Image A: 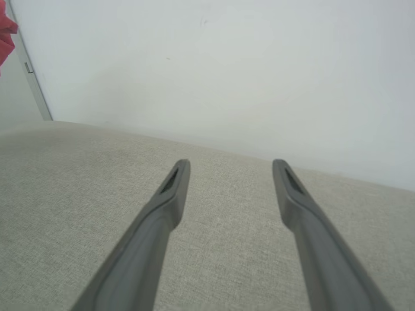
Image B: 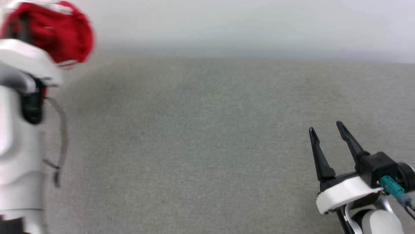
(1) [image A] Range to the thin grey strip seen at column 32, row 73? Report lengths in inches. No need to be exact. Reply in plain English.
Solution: It's 31 in away.
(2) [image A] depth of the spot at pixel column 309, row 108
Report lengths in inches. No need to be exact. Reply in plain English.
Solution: About 19 in from the camera.
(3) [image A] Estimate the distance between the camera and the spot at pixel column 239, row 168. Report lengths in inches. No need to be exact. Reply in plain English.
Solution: Roughly 15 in.
